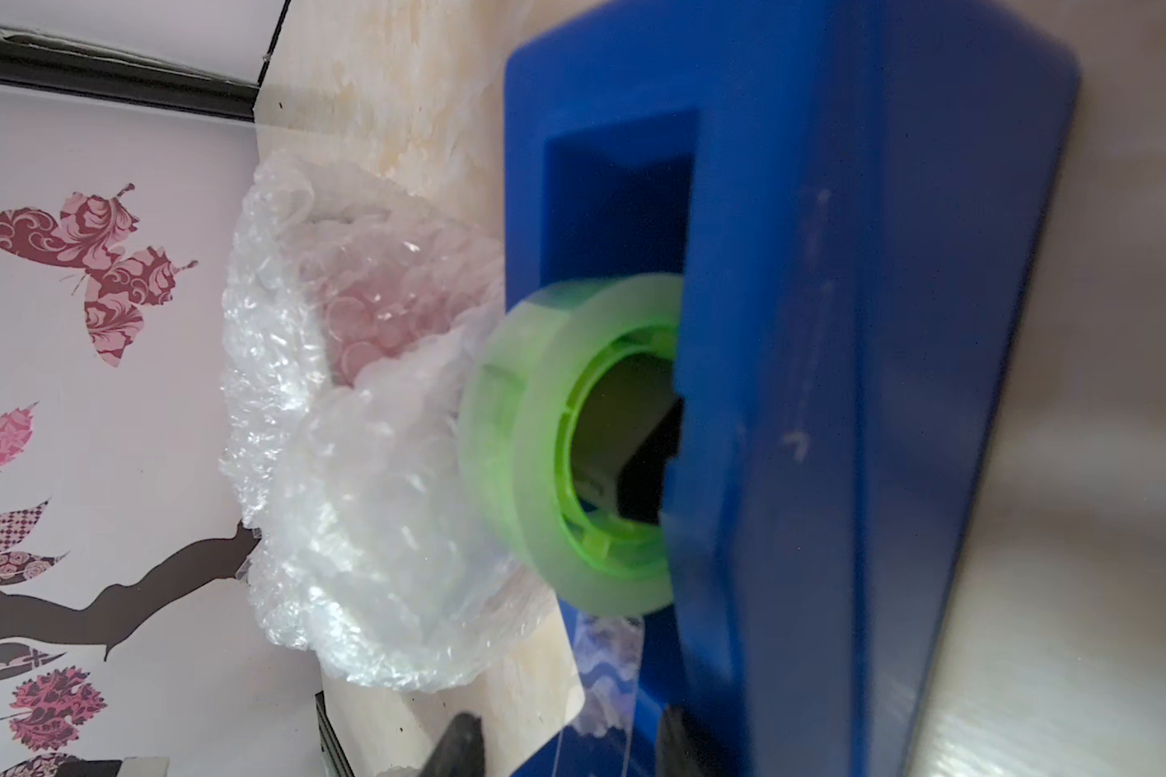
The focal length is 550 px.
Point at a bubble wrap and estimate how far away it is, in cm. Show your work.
Pixel: (362, 300)
Opposite edges: (339, 164), (400, 688)
Size in the image = √((400 - 339)² + (688 - 164)²) = 528 px
Real size ≈ 12.5 cm
Distance = focal length · real size / size in the image = 550 · 12.5 / 528 = 13.0 cm
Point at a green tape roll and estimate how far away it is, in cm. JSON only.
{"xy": [582, 325], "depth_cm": 7.7}
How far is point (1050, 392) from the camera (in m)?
0.09
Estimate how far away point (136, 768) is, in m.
0.28
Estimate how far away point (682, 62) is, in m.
0.06
